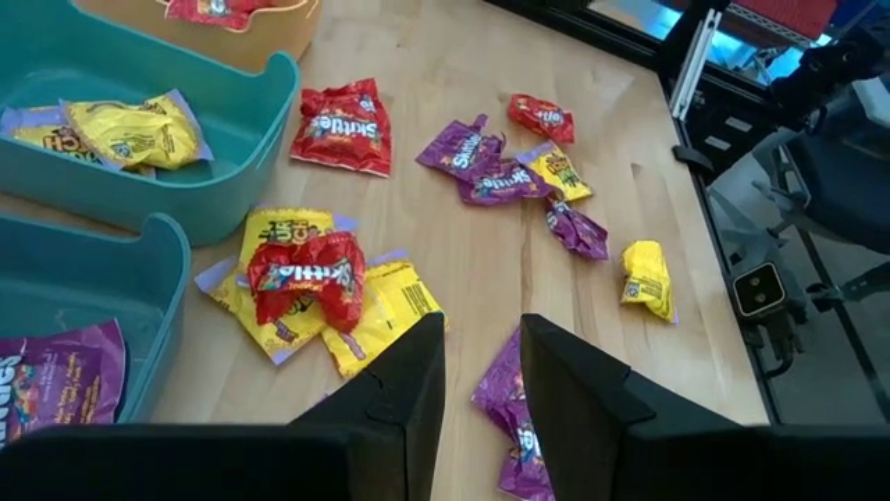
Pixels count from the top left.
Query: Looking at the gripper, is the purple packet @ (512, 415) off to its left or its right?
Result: right
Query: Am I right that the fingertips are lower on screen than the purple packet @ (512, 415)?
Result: no
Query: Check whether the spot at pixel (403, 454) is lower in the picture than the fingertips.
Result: yes
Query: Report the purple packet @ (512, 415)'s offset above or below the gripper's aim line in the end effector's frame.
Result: 5.5 in down
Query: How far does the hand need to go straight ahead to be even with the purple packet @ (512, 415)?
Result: 5.5 in
